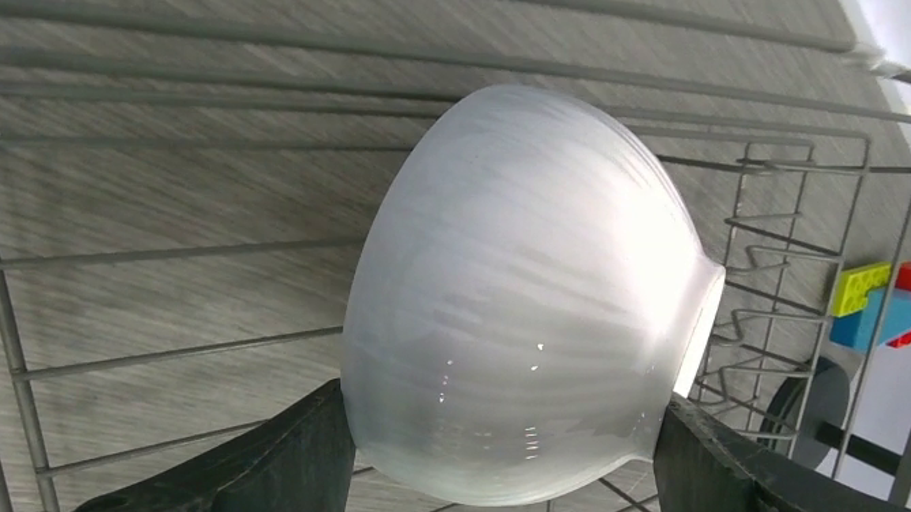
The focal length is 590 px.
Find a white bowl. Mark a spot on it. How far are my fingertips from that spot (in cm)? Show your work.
Where the fingertips would meet: at (503, 395), depth ≈ 14.9 cm
White bowl: at (520, 286), depth ≈ 11.7 cm
Ahead = object depth − fingertip depth = 11.7 − 14.9 = -3.2 cm
Right of the fingertips ≈ 0.4 cm
Down from the fingertips ≈ -2.5 cm
Total distance = √(ahead² + right² + down²) = √((-3.2)² + 0.4² + (-2.5)²) = 4.1 cm
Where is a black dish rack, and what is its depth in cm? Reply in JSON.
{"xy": [112, 251], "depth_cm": 17.6}
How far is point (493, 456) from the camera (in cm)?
12.7
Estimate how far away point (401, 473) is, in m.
0.134
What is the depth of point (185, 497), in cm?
7.5
